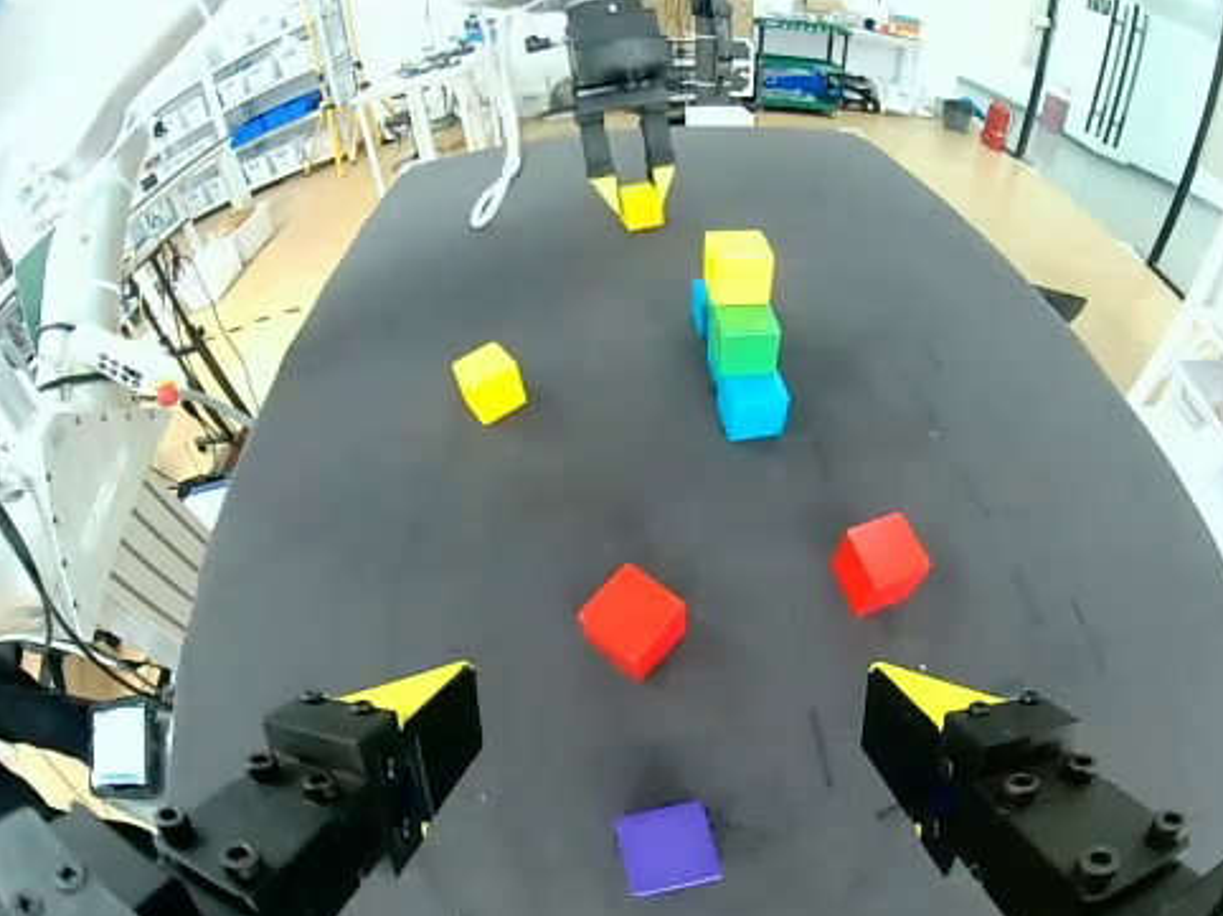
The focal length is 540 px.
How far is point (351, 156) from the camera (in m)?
2.91
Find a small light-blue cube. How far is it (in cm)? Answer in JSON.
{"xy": [752, 399], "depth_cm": 27.0}
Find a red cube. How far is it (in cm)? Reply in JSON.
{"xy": [633, 617], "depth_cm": 19.8}
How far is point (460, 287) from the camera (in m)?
0.39
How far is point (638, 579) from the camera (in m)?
0.21
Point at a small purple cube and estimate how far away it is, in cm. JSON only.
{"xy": [666, 843], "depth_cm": 14.7}
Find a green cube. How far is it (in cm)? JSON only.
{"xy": [744, 331], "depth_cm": 25.6}
